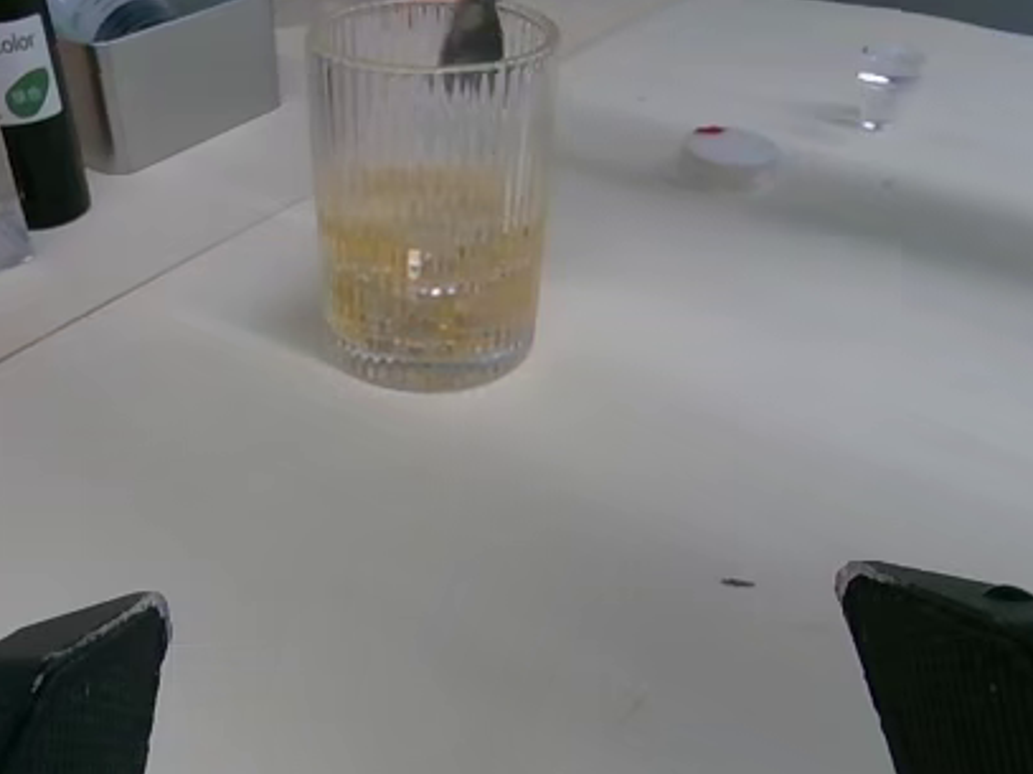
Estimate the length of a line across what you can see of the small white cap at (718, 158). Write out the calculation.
Real size ≈ 4.0 cm
Edges: (684, 158), (780, 158)
Size in the image = 780 − 684 = 96 px
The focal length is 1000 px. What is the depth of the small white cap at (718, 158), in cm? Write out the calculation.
Depth = focal length × real size ÷ size in the image = 1000 × 4.0 ÷ 96 = 41.7 cm
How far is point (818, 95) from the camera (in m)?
0.49
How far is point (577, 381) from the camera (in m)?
0.31
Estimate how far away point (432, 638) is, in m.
0.23
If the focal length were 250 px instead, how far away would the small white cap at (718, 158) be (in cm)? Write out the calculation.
Depth = focal length × real size ÷ size in the image = 250 × 4.0 ÷ 96 = 10.4 cm
